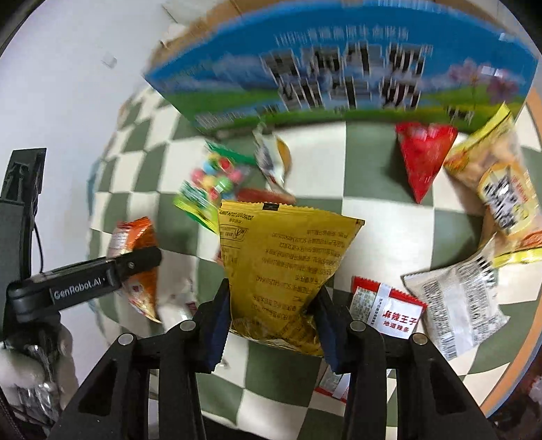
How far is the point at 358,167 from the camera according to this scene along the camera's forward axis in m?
0.183

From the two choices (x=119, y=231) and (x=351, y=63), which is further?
(x=119, y=231)

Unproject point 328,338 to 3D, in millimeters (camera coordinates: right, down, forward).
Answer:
(22, 46, 73)

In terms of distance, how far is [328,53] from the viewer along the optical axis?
0.122 metres

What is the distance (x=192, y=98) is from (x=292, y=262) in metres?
0.202

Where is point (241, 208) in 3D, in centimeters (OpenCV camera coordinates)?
(-1.4, -0.6, 10.3)

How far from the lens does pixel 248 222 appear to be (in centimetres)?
10.0

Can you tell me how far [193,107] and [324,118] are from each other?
142 mm

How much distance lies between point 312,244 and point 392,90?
0.515 feet

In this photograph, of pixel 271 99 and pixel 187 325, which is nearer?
pixel 187 325

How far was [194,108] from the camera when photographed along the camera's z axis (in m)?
0.210

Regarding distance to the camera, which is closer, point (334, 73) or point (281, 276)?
point (281, 276)

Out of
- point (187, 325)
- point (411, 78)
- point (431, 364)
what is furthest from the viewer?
point (411, 78)

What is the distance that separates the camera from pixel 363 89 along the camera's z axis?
149mm

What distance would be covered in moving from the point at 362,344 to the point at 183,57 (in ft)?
0.738

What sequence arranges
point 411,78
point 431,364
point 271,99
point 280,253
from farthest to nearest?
point 271,99 → point 411,78 → point 280,253 → point 431,364

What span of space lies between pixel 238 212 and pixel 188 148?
0.207m

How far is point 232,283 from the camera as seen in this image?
0.103 metres

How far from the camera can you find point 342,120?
197mm

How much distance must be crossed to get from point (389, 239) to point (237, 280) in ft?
0.427

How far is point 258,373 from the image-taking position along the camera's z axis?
0.609ft

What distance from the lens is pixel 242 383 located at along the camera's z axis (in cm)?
19.0

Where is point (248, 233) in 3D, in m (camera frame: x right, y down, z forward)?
(-0.010, 0.006, 0.099)
